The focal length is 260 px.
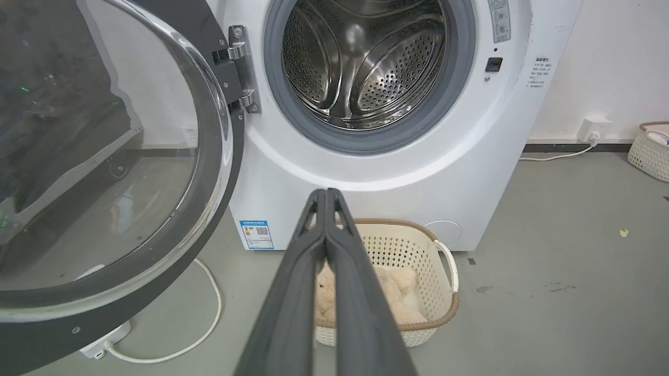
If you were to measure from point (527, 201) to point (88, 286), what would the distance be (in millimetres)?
1085

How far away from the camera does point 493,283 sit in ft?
2.028

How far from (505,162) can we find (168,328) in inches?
31.46

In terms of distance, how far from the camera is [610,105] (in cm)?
94.2

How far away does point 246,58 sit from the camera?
1.359 ft

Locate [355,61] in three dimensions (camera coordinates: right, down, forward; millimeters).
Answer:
(70, -356, 749)

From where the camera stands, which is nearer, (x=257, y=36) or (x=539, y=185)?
(x=257, y=36)

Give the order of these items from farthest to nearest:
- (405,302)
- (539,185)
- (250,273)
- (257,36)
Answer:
1. (539,185)
2. (250,273)
3. (405,302)
4. (257,36)

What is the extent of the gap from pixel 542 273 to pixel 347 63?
0.773 m

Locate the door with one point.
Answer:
(104, 172)

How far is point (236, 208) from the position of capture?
59.2 centimetres

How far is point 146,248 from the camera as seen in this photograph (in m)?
0.318

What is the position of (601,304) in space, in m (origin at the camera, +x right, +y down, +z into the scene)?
(0.629, 0.283, 0.556)

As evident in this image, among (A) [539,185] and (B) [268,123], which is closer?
(B) [268,123]

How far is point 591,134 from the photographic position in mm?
977

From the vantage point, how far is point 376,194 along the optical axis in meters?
0.551

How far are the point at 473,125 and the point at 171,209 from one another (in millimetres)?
519

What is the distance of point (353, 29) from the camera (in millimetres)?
703
